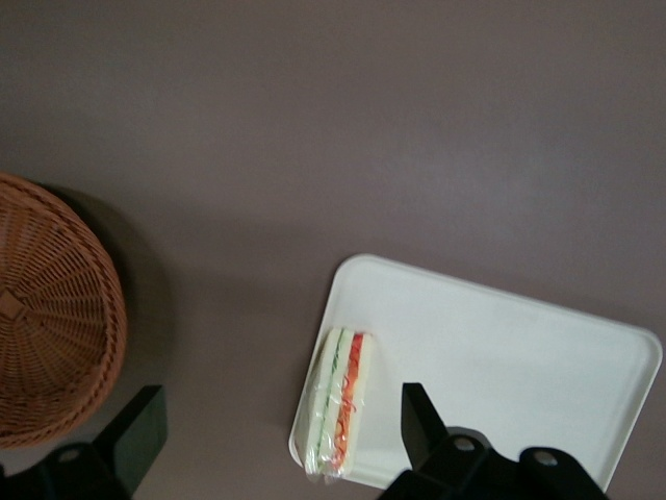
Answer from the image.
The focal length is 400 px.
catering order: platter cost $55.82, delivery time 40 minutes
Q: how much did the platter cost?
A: the platter cost $55.82.
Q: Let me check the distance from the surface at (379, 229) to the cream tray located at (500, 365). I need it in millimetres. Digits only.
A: 207
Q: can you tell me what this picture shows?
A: a wrapped sandwich sits on a white tray on a plain grey-brown surface, with part of a wicker basket to the left and black gripper parts along the bottom edge.
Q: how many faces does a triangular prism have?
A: five faces
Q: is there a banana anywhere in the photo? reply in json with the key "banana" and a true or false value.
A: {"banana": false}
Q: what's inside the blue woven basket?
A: the woven basket is actually reddish-brown, not blue, and it looks empty.
